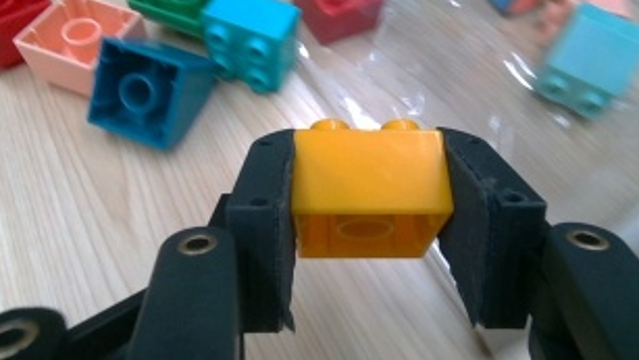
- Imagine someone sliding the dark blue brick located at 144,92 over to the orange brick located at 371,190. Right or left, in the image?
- right
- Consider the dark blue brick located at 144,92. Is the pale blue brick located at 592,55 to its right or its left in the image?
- right
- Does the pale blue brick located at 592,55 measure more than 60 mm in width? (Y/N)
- N
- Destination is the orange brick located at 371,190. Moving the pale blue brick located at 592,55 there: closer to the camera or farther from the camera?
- closer
